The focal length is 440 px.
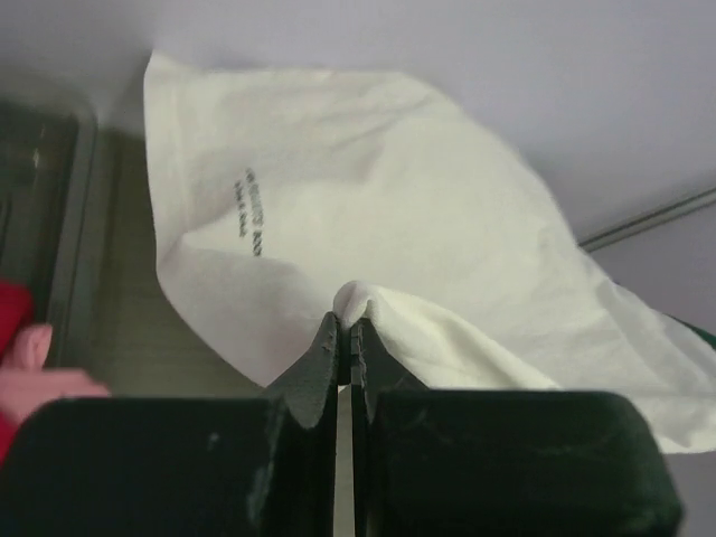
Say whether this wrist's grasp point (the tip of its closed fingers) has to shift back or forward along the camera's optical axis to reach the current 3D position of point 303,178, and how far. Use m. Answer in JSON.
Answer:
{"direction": "forward", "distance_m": 0.223}

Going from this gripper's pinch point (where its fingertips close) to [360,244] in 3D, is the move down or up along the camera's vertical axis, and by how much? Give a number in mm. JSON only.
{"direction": "up", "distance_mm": 41}

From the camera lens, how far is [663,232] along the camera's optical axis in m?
0.82

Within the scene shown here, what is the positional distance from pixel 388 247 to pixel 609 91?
0.36 m

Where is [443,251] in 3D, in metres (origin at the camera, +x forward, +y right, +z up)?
(0.419, 0.081, 0.019)

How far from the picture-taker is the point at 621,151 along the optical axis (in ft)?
2.08

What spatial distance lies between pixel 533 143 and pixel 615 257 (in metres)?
0.43

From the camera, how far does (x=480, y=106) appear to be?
521 mm

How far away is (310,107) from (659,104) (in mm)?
446

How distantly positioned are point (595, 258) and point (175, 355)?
84.7 cm

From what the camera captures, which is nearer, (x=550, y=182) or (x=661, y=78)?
(x=661, y=78)

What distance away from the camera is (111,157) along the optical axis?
482mm

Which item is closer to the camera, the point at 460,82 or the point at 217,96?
the point at 217,96

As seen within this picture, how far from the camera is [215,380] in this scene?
1.511 feet

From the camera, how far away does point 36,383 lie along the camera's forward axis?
299 mm

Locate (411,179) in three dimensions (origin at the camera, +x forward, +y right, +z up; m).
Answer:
(0.428, 0.051, 0.089)

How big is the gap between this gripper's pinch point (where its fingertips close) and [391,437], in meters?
0.12

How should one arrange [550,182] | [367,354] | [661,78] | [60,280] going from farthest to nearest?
1. [550,182]
2. [661,78]
3. [60,280]
4. [367,354]

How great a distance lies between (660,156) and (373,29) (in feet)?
1.68

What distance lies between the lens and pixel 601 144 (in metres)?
0.62

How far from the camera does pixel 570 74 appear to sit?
19.15 inches

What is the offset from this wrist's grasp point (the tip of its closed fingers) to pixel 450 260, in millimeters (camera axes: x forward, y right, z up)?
(270, 90, 29)

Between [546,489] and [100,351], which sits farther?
[100,351]

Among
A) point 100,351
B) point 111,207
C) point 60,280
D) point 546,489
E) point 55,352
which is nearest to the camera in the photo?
point 546,489

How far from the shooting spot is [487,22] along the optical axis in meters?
0.42

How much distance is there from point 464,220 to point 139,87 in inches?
14.13

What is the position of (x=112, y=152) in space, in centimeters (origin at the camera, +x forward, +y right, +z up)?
(48.4, -27.4, 13.2)
